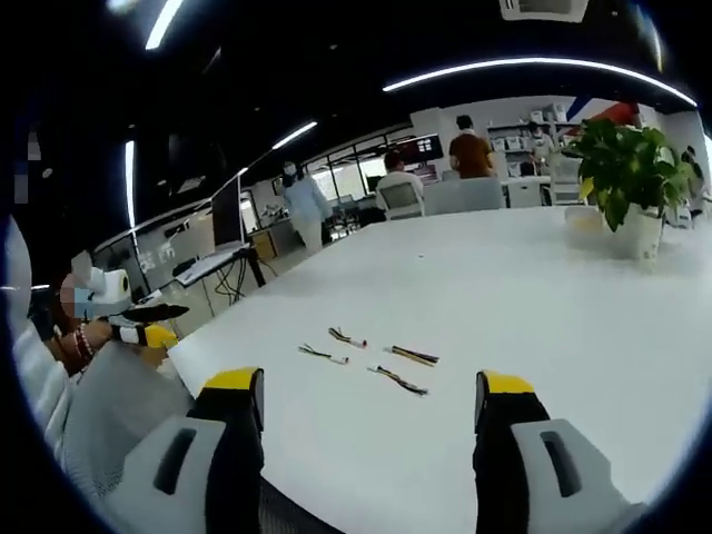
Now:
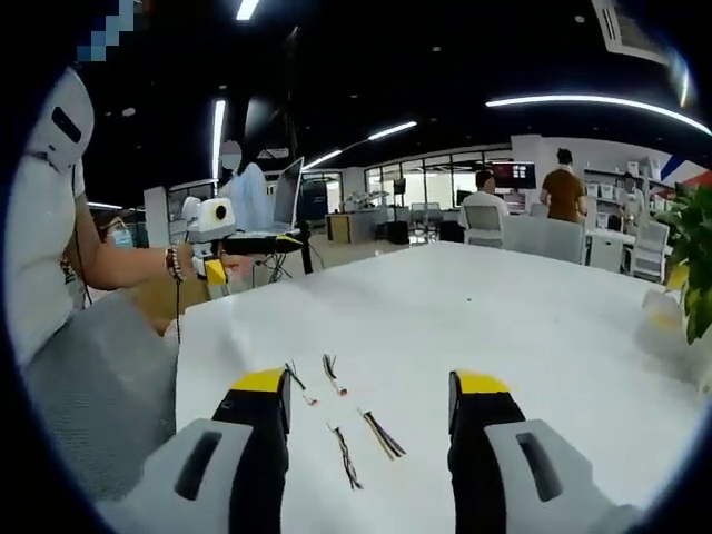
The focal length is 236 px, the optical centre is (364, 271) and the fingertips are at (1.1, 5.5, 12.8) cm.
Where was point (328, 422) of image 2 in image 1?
[368, 366]
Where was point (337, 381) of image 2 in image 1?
[353, 339]
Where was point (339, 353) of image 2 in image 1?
[340, 322]
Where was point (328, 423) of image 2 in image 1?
[369, 367]
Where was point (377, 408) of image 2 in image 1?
[397, 342]
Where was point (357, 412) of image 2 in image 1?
[385, 351]
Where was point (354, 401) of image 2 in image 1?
[377, 345]
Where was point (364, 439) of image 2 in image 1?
[403, 364]
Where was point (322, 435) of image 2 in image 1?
[367, 378]
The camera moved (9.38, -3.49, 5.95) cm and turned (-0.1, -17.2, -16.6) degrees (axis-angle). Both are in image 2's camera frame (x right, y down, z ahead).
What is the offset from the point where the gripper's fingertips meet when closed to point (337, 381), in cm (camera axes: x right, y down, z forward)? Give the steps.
Match in image 1: (353, 339)
Lens distortion: small
Corrected for the turn = (353, 339) rotated by (0.1, 17.2, 16.6) degrees = (404, 344)
Disparity in x = 404 - 337 = 67 px
Pixels from centre = 404 - 364 = 40 px
Depth = (focal length · move right - pixels from centre · move ahead) / disparity = (236 · 9.38 - 40 · 5.95) / 67 = (2213.68 - 238) / 67 = 1975.68 / 67 = 29.5 cm
Right of the camera ≈ -3.6 cm
Down from the camera ≈ 15.0 cm
Offset = (right, down, depth) - fingertips = (-3.6, 15.0, 29.5) - (1.1, 5.5, 12.8) = (-4.7, 9.5, 16.7) cm
If I closed now, would that point be between the fingertips? no
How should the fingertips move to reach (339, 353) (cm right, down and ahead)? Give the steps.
Match in image 1: (340, 322)
Lens distortion: small
Corrected for the turn = (340, 322) rotated by (0.1, 17.2, 16.6) degrees = (397, 323)
Disparity in x = 397 - 339 = 58 px
Pixels from centre = 397 - 364 = 33 px
Depth = (focal length · move right - pixels from centre · move ahead) / disparity = (236 · 9.38 - 33 · 5.95) / 58 = (2213.68 - 196.35) / 58 = 2017.33 / 58 = 34.8 cm
Right of the camera ≈ -3.7 cm
Down from the camera ≈ 12.6 cm
Offset = (right, down, depth) - fingertips = (-3.7, 12.6, 34.8) - (1.1, 5.5, 12.8) = (-4.8, 7.1, 22.0) cm
If I closed now, would that point be between the fingertips? no
